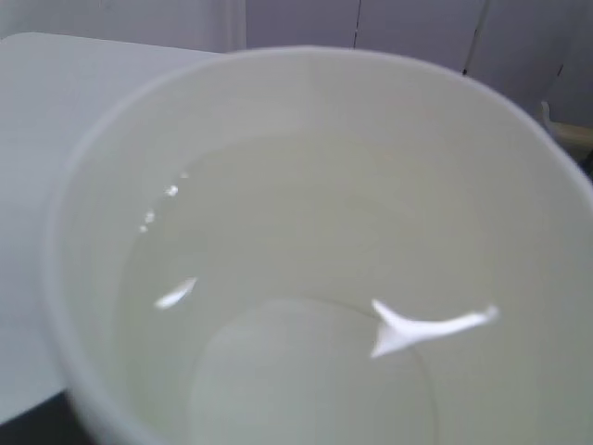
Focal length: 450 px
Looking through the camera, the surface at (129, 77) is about 49.5cm away.
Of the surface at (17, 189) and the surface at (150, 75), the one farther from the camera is the surface at (150, 75).
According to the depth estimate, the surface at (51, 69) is 49.8cm from the camera.
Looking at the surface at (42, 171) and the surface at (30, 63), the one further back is the surface at (30, 63).
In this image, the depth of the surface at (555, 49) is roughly 139.7cm.
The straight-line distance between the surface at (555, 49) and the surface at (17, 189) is 152.3cm.
